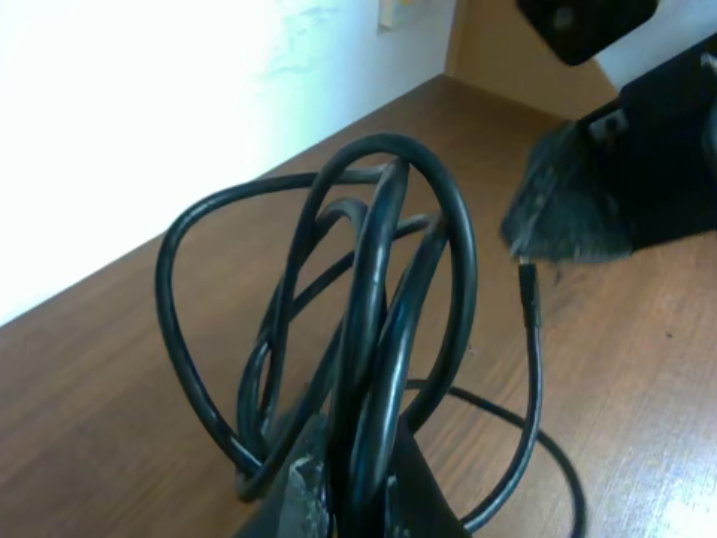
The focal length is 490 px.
Estimate how far from the lens the surface at (111, 111) is. (Unit: centimetres) Answer in a sentence. The depth is 45.9 centimetres.
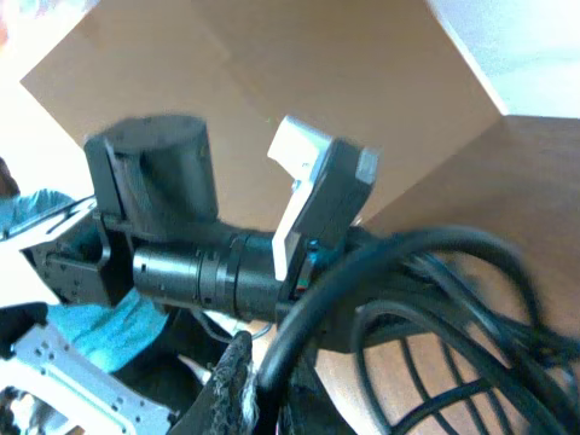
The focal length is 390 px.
Estimate how far from the lens the surface at (510, 87) is. (Unit: centimetres) Answer in a sentence. The depth is 84.0 centimetres.
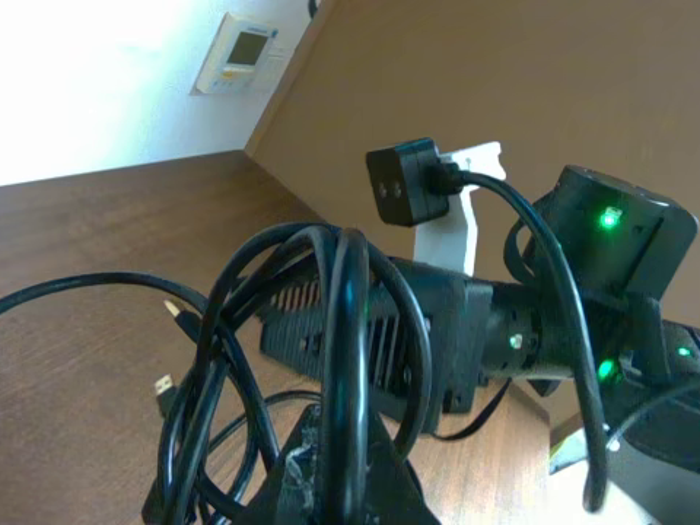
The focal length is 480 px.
Estimate how far from the lens the surface at (349, 362) is. (Unit: centimetres) Answer in a sentence. The depth is 7.5 centimetres.
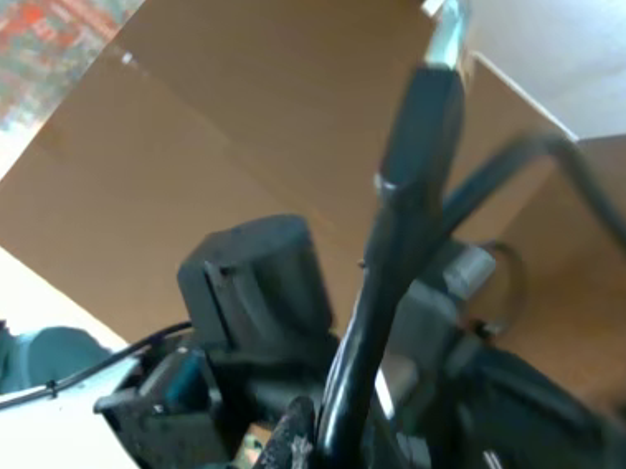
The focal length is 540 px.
Estimate how far from the lens the surface at (169, 321) is. (Unit: centimetres) Answer in a sentence. The depth is 98.7 centimetres.
